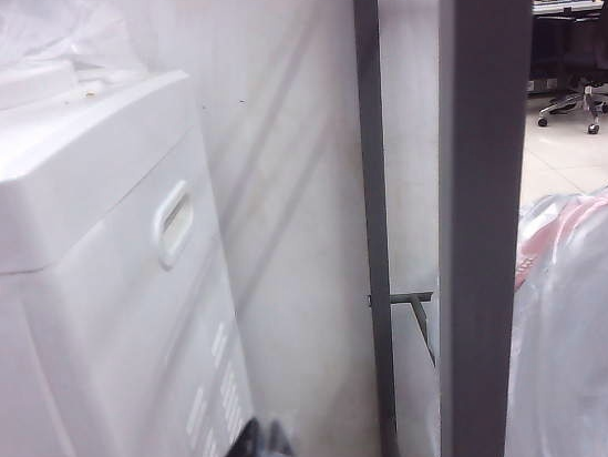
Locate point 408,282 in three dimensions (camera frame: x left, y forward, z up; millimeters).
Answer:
(-113, 544, -58)

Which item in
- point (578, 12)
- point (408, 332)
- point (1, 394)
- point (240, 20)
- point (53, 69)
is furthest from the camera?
point (578, 12)

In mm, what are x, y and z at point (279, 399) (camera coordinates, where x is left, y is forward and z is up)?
(29, 608, -207)

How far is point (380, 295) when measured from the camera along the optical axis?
1.742 ft

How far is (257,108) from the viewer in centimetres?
47.2

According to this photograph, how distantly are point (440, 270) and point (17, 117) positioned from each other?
23.1 centimetres

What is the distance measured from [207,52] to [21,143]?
26.2 centimetres

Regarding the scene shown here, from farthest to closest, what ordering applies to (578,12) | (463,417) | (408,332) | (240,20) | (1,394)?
(578,12) → (408,332) → (240,20) → (1,394) → (463,417)

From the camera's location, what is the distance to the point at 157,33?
0.44 meters

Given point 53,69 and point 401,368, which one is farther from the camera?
point 401,368

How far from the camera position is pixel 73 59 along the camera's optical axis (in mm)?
325

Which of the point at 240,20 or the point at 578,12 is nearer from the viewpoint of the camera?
the point at 240,20

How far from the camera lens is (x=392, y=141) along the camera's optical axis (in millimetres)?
485

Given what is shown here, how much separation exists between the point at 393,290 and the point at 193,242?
9.37 inches

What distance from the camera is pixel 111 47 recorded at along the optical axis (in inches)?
13.67

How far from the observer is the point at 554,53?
3.72m

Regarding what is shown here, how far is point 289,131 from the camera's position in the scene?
481 mm

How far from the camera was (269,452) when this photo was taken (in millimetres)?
86

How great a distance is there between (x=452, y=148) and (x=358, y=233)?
384mm

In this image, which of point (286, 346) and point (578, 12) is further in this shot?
point (578, 12)

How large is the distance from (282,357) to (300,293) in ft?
0.29

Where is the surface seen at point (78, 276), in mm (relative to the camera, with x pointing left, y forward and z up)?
(101, 226, -21)

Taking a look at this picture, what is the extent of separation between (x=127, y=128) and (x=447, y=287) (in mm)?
214
